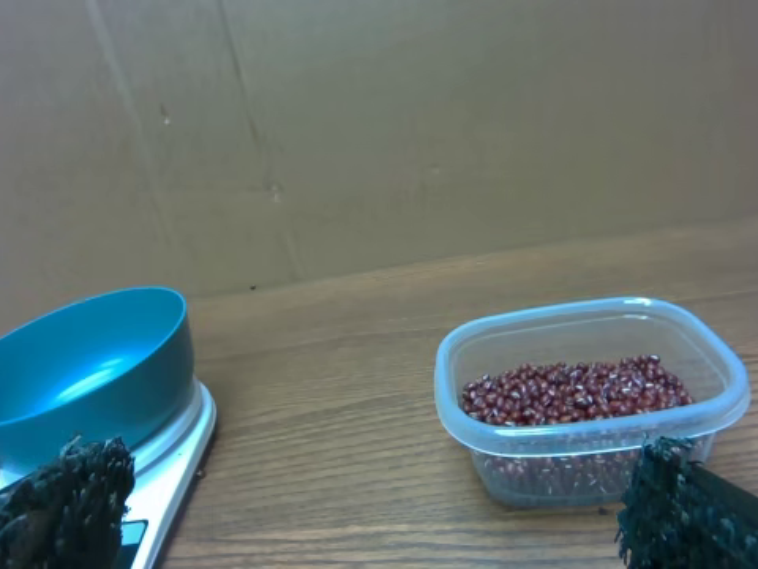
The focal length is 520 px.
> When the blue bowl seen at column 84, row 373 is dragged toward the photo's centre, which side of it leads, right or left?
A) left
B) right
B
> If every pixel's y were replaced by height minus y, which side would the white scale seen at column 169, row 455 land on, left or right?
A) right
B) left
B
